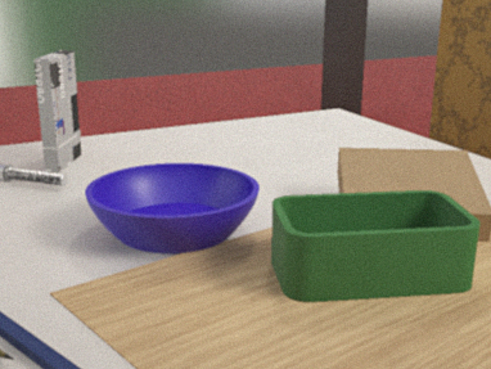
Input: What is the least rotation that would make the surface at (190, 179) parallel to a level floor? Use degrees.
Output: 63 degrees
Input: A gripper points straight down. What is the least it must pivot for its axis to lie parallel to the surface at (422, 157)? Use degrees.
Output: 78 degrees
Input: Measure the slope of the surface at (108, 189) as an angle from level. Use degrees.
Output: 66 degrees
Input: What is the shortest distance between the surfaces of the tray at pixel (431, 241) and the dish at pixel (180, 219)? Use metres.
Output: 0.026 meters
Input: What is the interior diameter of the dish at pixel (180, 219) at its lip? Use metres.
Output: 0.132 meters
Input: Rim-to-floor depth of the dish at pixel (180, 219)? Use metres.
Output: 0.031 meters
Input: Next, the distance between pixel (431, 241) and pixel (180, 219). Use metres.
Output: 0.179 meters
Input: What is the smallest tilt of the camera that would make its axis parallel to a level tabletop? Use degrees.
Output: 18 degrees
